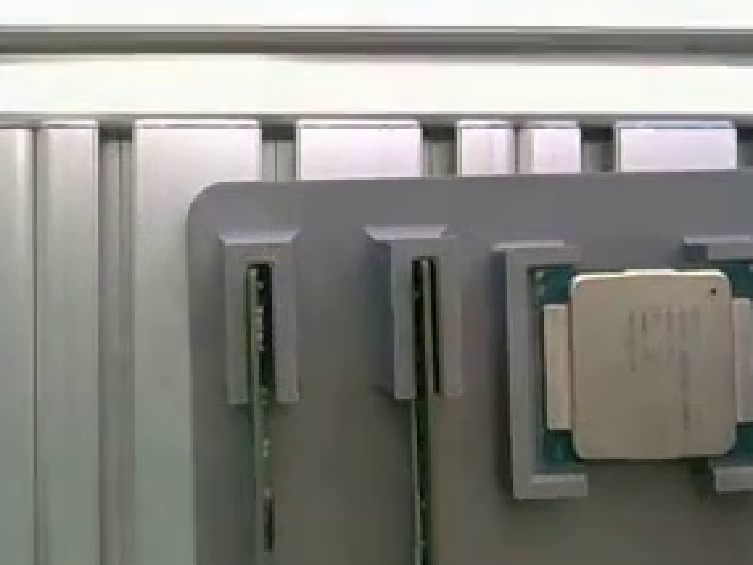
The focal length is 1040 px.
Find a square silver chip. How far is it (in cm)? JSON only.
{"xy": [651, 328], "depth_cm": 23.7}
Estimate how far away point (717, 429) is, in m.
0.237
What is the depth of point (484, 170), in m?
0.257
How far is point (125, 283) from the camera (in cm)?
25.5
